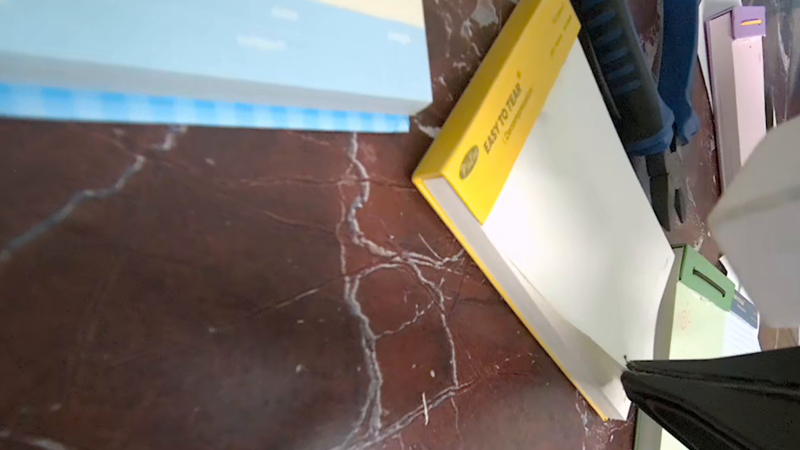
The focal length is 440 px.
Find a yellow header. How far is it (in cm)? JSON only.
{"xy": [473, 154], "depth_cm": 12.9}
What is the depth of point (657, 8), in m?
0.252
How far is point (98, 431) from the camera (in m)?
0.081
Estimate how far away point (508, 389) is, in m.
0.163
